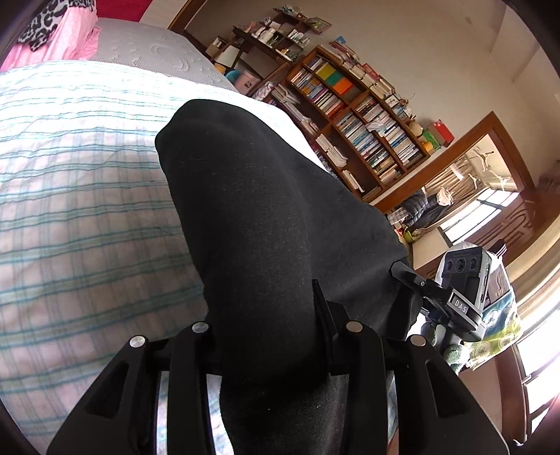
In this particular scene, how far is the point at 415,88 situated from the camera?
1365 millimetres

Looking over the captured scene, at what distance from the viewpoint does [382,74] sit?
1501 millimetres

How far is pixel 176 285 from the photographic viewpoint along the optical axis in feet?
0.607

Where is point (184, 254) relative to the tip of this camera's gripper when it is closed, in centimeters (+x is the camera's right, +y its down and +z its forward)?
(-9.5, -1.0, 7.7)

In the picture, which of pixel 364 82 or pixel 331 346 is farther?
pixel 364 82

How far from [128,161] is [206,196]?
20.6cm

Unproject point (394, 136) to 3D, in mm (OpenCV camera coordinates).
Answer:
(1048, -833, 1578)

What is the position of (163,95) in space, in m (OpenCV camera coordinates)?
(-0.213, -0.253, 0.304)

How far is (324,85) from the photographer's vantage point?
1.831 m

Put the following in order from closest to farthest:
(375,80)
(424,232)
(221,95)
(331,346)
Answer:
(331,346), (221,95), (375,80), (424,232)

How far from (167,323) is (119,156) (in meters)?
0.207

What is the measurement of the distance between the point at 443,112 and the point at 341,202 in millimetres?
2066

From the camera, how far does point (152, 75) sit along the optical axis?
0.298 meters

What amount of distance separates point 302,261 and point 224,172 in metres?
0.055

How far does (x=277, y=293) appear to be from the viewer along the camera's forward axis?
8.0 centimetres

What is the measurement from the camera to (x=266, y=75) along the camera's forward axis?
2.275 m

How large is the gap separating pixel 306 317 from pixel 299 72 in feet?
8.518

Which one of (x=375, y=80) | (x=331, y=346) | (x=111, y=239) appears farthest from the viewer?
(x=375, y=80)

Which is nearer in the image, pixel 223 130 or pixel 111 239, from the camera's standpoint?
pixel 223 130

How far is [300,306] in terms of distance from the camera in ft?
0.269

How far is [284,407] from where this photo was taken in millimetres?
62

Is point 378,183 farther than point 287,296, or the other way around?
point 378,183

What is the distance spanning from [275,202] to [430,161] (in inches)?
80.62

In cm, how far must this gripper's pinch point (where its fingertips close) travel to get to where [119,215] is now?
17.3

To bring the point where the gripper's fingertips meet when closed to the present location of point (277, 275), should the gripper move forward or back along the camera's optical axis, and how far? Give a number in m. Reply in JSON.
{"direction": "back", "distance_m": 0.047}

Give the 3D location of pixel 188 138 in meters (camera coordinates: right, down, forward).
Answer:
(-0.048, -0.050, 0.103)

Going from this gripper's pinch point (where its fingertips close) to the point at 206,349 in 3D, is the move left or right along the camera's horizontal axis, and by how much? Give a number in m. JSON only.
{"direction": "left", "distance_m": 0.027}
